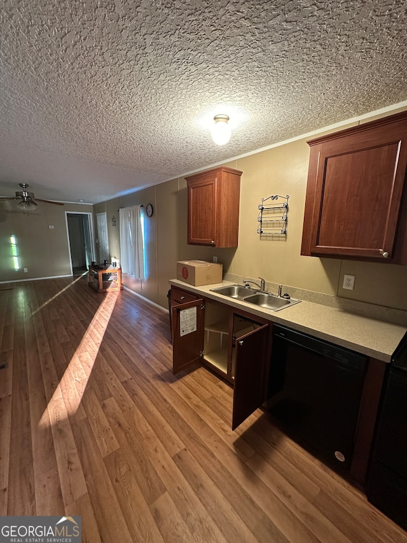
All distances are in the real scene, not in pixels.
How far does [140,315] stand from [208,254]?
1.83m

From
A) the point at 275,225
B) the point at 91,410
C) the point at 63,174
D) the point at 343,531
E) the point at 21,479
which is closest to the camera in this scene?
the point at 343,531

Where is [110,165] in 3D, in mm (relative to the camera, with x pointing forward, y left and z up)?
(2883, 1276, 1454)

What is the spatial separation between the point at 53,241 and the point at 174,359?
251 inches

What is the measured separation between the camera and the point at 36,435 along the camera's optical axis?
5.16 feet

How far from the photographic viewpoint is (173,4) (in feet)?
2.69

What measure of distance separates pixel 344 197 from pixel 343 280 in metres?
0.71

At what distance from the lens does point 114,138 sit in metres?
2.07

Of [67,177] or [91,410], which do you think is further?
[67,177]

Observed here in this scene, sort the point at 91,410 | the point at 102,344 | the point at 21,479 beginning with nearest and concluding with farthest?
the point at 21,479 → the point at 91,410 → the point at 102,344

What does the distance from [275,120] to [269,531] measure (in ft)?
8.71

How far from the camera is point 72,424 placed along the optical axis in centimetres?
167

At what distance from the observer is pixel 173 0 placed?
2.64 feet

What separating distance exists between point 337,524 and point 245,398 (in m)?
0.72

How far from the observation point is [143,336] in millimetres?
3115

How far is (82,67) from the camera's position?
3.79 ft

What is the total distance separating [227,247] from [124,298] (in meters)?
3.20

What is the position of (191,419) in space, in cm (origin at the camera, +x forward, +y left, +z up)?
(173, 10, -122)

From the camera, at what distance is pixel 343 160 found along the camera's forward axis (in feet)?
4.69

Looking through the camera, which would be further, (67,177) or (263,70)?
(67,177)

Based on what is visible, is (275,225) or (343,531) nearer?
(343,531)

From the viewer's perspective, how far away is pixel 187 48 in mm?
1027

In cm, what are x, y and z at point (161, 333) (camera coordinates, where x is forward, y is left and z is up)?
(323, 65, -95)
